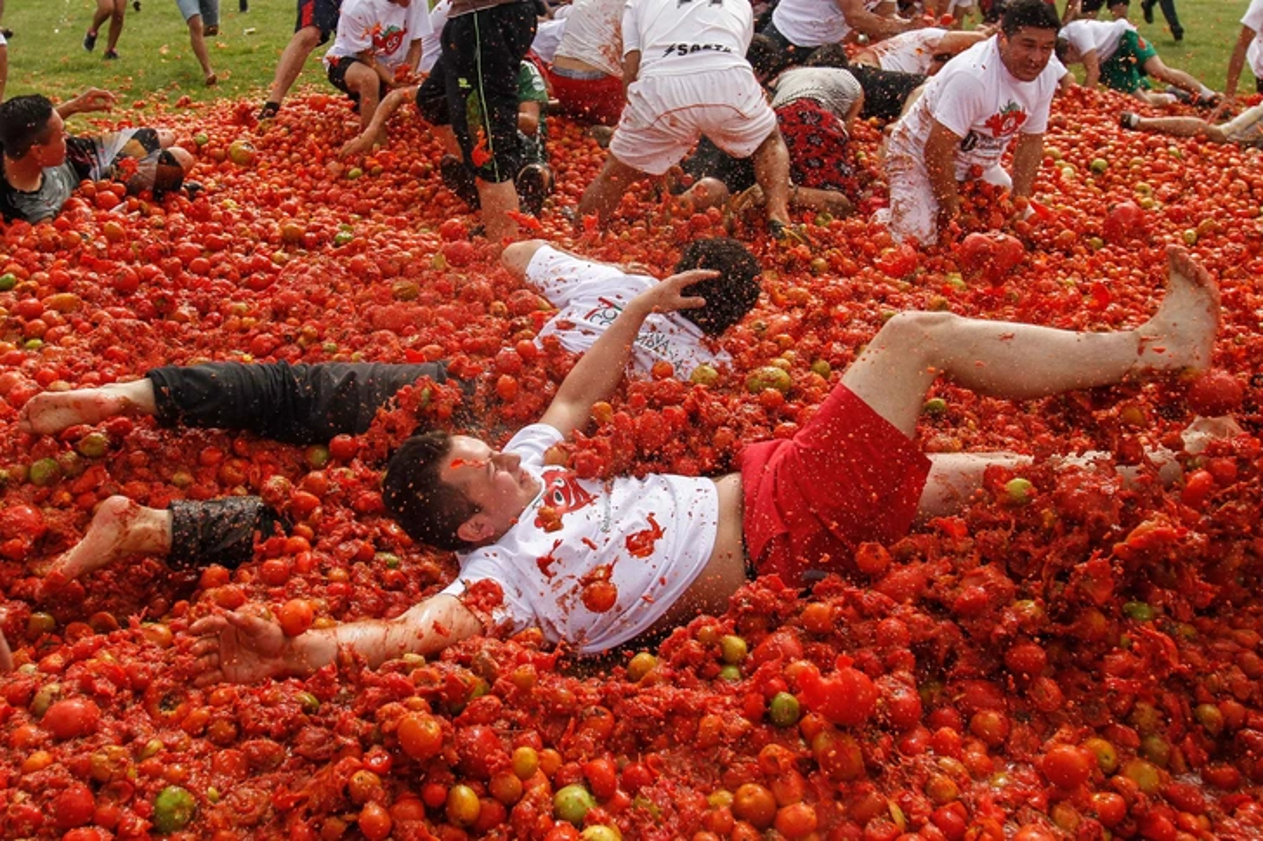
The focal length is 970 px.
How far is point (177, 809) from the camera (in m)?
2.713
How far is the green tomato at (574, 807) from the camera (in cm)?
277.7
